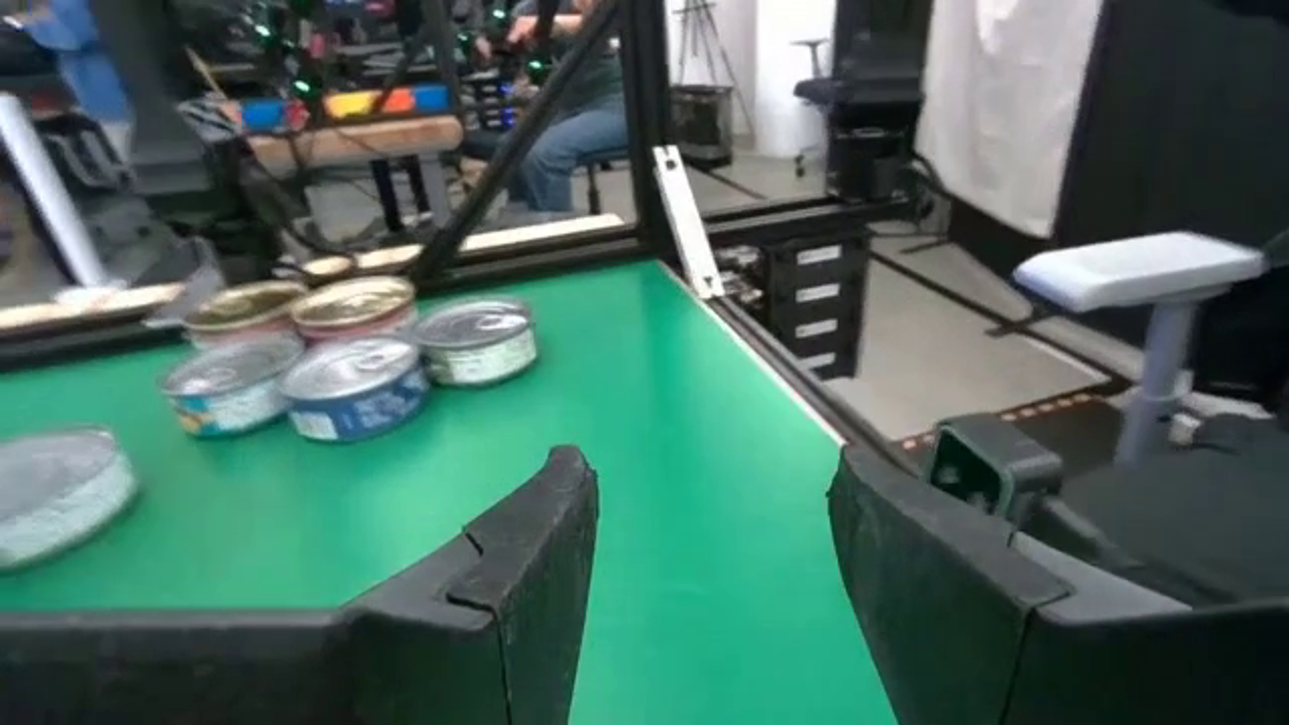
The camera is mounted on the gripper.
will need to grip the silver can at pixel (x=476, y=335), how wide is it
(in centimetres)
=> Roughly 7.2cm.
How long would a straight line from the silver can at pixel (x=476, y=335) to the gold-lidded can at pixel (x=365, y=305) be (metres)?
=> Roughly 0.101m.
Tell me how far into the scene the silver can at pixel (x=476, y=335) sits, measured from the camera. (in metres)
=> Roughly 0.433m.
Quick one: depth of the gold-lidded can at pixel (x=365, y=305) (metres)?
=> Roughly 0.470m.
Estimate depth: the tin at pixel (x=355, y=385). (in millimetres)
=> Roughly 386mm.
